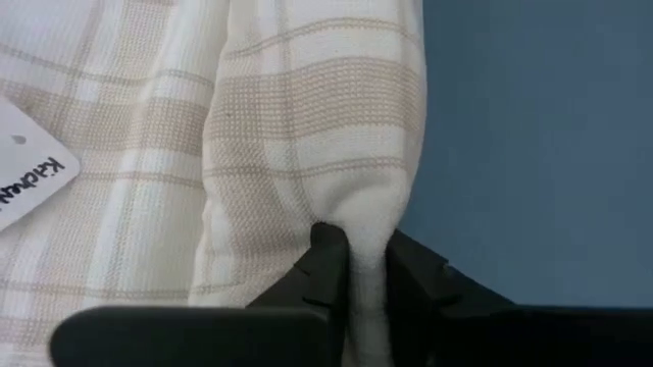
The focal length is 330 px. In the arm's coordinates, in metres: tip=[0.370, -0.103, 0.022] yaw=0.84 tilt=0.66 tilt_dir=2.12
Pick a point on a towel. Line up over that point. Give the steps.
Towel: pixel (368, 229)
Going straight down, the gripper lands at: (359, 245)
Error right in the picture ≈ -0.002 m
Error up in the picture ≈ 0.002 m
Picture right, in the arm's axes = (cos(yaw), sin(yaw)) = (cos(0.84), sin(0.84)) = (0.667, 0.745)
Picture up, in the arm's axes = (-sin(yaw), cos(yaw)) = (-0.745, 0.667)
Move = error right × picture right + error up × picture up = -0.002 × (0.667, 0.745) + 0.002 × (-0.745, 0.667) = (-0.003, 0.000) m
New position = tip + move = (0.370, -0.103) + (-0.003, 0.000) = (0.367, -0.103) m
Distance to move = √((-0.003)² + 0.000²) = 0.003 m
Already lined up (within 0.02 m)? 0.003 < 0.02, so yes
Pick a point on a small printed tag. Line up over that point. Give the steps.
Small printed tag: pixel (24, 167)
Going straight down, the gripper lands at: (359, 245)
Error right in the picture ≈ -0.119 m
Error up in the picture ≈ 0.029 m
Picture right, in the arm's axes = (cos(yaw), sin(yaw)) = (cos(0.84), sin(0.84)) = (0.667, 0.745)
Picture up, in the arm's axes = (-sin(yaw), cos(yaw)) = (-0.745, 0.667)
Move = error right × picture right + error up × picture up = -0.119 × (0.667, 0.745) + 0.029 × (-0.745, 0.667) = (-0.101, -0.069) m
New position = tip + move = (0.370, -0.103) + (-0.101, -0.069) = (0.269, -0.172) m
Distance to move = √((-0.101)² + (-0.069)²) = 0.122 m
Already lined up (within 0.02 m)? 0.122 ≥ 0.02, so no
